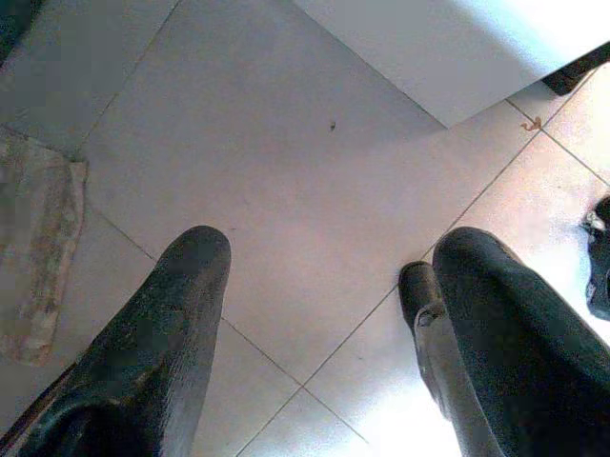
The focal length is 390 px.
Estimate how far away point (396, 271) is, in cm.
62.0
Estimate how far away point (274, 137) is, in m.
0.624
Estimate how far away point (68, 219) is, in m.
0.675
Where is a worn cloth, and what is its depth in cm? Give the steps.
Pixel: (39, 248)
Endpoints: (43, 145), (43, 360)
Span in pixels = 360 - 145 = 215 px
Physical span ≈ 39.6 cm
Distance from the camera = focal length × physical span / span in pixels = 390 × 39.6 / 215 = 71.8 cm
